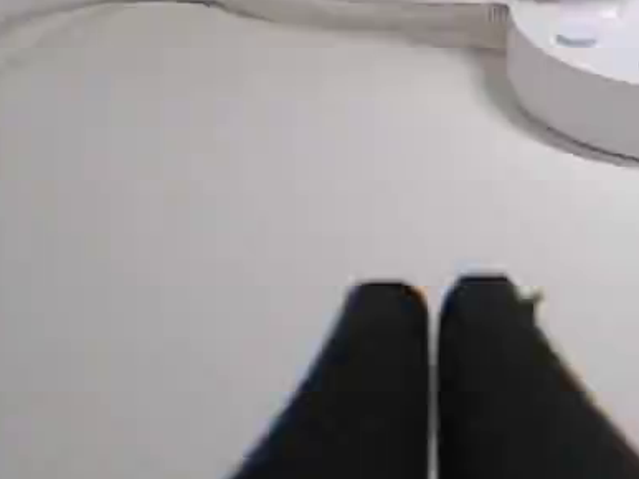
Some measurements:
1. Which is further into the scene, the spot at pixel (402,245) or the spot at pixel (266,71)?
The spot at pixel (266,71)
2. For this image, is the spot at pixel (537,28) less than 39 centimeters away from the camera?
No
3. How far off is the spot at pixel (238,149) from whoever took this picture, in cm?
58.3 centimeters
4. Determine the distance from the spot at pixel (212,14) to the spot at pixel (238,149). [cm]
13.3 centimeters
